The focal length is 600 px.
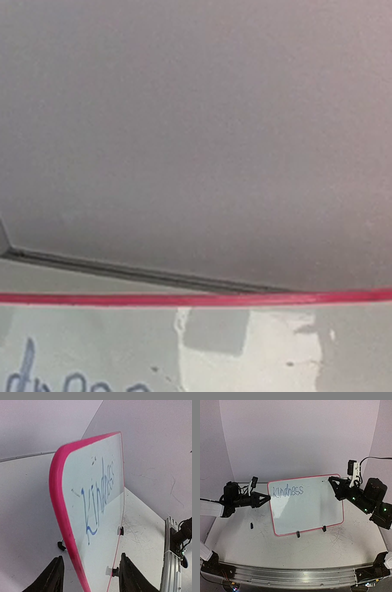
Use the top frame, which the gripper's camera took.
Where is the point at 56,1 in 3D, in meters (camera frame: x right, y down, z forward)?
(-0.169, -0.244, 0.699)

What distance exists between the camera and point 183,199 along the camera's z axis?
0.77 meters

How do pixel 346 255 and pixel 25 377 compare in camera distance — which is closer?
pixel 25 377

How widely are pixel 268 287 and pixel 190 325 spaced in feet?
1.58

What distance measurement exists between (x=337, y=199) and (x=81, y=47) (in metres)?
0.36

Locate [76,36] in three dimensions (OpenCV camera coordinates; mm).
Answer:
(-146, -200, 716)

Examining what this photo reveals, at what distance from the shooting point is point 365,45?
556mm

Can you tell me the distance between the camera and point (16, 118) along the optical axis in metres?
0.85

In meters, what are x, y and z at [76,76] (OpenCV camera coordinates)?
(-0.152, -0.155, 0.750)

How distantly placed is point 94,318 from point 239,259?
469mm

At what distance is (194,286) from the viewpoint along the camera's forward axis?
78.8cm

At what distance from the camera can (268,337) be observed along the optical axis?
29.8cm

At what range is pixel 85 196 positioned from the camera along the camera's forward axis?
33.77 inches

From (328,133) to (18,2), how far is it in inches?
16.94

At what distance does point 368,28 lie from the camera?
54.6cm

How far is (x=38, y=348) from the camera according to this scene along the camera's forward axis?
332 millimetres

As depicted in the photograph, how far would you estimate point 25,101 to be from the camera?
0.82 metres

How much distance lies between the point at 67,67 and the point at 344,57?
0.36 m

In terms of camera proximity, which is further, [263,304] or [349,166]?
[349,166]

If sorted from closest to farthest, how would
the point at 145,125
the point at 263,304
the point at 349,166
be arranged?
the point at 263,304 < the point at 349,166 < the point at 145,125

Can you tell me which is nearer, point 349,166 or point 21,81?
point 349,166

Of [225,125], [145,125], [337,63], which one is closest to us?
[337,63]

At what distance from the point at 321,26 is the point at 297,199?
20.9 cm
